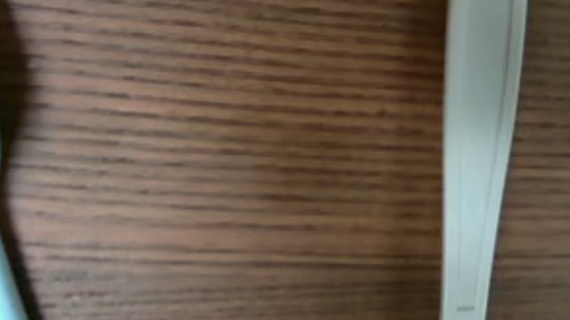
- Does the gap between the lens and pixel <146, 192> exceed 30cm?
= nope
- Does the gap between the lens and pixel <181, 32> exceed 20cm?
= nope
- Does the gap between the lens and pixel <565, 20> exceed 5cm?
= yep
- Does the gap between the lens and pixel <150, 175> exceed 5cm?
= yep
